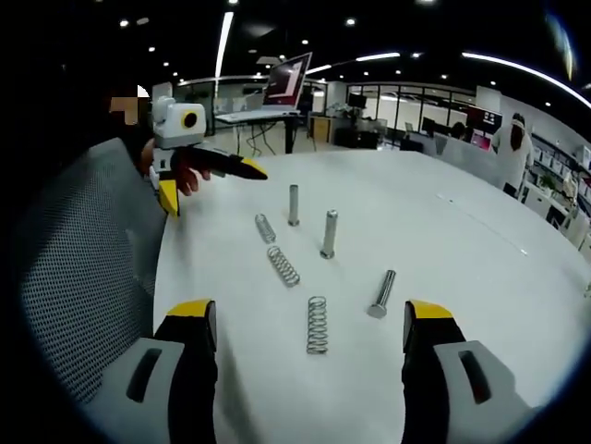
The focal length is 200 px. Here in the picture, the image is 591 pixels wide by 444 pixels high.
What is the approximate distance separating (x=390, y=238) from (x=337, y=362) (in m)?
0.19

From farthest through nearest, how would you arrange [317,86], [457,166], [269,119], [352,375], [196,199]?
[317,86], [457,166], [269,119], [196,199], [352,375]

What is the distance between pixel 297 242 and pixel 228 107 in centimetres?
564.5

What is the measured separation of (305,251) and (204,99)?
612.3cm

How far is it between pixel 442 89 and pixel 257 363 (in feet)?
19.85

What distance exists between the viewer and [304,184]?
43.4 centimetres

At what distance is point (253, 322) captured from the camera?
0.495 ft

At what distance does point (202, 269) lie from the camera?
201 mm

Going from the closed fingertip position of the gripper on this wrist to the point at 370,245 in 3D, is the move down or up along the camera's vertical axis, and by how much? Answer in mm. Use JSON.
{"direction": "up", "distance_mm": 28}

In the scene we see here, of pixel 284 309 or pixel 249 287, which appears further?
pixel 249 287

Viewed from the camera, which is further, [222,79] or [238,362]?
[222,79]

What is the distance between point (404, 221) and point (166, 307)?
36.1cm

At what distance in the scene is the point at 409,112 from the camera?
425.5 cm

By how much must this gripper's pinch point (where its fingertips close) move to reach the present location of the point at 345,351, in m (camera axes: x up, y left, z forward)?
(-0.043, -0.030, 0.003)

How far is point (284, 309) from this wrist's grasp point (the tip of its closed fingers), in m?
0.05

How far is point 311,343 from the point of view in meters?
0.14

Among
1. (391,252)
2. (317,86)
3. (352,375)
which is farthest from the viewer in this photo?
(317,86)

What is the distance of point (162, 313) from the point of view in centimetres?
14.3

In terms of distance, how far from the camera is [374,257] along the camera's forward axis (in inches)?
8.98

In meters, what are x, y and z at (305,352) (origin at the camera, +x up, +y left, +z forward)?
(-0.104, -0.002, 0.128)

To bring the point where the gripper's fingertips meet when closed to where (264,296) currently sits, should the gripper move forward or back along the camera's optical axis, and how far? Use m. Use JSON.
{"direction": "forward", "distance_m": 0.052}

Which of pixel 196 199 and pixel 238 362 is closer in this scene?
pixel 238 362

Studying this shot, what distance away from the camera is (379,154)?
2.603ft

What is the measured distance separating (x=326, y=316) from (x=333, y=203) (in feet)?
0.76

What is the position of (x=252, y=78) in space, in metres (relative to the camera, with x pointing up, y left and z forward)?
(4.245, 1.504, 4.598)

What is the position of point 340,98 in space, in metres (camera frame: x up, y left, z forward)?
(3.709, -1.145, 5.080)

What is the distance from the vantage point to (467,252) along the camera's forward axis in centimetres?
22.9
